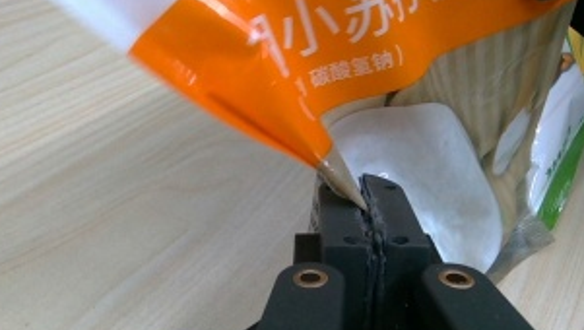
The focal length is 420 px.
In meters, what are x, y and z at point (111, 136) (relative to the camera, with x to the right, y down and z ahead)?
(-0.083, -0.013, 0.202)

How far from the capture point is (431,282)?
68mm

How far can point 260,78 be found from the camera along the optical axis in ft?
0.241

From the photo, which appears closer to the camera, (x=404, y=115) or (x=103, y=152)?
(x=404, y=115)

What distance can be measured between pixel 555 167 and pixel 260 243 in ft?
0.485

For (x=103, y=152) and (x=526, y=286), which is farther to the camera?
(x=103, y=152)

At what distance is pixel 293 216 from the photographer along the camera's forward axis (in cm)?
18.3

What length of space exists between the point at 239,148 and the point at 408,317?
14.0 centimetres

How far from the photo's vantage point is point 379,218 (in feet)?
0.295

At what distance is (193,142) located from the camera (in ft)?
0.674

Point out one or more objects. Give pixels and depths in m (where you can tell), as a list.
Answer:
- orange film (346, 18)
- green-edged packet (579, 127): 0.208 m

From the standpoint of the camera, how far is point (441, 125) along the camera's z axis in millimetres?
110

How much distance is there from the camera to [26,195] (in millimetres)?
176

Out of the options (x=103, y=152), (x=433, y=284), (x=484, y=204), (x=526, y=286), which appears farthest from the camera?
(x=103, y=152)

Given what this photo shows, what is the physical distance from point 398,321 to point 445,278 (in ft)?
0.054

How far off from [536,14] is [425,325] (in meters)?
0.093

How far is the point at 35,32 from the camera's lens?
0.815 ft

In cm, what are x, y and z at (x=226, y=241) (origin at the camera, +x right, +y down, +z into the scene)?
(-2.6, 3.1, 17.1)
